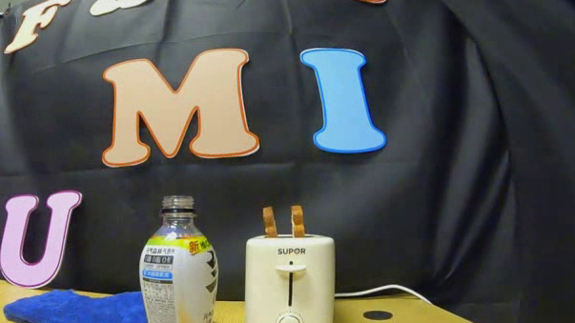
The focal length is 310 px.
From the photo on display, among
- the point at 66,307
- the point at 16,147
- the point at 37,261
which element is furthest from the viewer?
the point at 16,147

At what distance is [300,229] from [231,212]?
22.6 cm

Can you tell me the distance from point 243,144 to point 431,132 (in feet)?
1.53

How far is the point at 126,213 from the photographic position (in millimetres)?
663

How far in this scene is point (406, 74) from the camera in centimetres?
75.6

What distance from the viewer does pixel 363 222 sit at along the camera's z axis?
2.202 ft

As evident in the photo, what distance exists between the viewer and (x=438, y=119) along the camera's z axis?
72.9 cm

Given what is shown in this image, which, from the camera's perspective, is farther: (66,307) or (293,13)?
(293,13)

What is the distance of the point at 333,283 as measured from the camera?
1.304 ft

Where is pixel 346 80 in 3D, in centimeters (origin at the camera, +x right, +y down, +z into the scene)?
(15.4, -23.0, 73.7)

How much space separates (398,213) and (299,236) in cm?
30.5

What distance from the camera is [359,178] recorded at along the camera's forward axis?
694mm

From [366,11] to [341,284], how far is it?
0.85 metres

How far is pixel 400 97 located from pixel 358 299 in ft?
1.84

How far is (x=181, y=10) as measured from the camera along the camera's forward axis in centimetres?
77.6

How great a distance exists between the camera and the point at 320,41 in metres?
0.77

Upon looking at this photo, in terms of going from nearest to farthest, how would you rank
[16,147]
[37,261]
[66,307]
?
[66,307], [37,261], [16,147]

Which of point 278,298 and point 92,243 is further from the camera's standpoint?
point 92,243

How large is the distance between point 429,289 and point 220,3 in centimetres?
102.2

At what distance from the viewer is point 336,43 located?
76.7cm

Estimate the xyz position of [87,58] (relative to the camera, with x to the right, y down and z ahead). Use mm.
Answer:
(-550, -386, 729)

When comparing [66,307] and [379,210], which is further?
[379,210]

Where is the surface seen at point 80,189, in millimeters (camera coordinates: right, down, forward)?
(-537, 62, 672)
